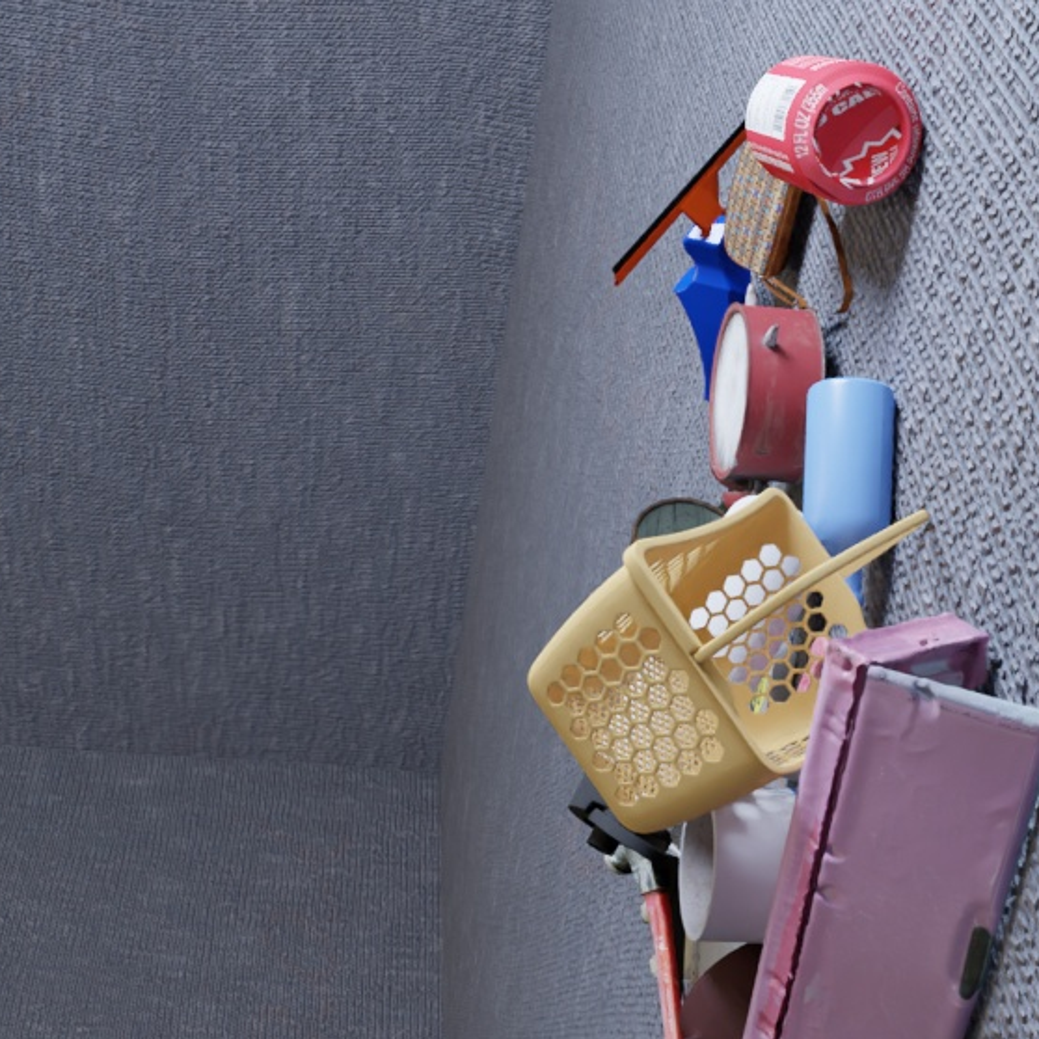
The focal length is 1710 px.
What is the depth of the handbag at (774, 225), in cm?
110.8
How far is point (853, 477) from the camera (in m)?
0.908
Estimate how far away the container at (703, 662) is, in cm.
83.3
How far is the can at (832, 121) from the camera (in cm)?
97.5
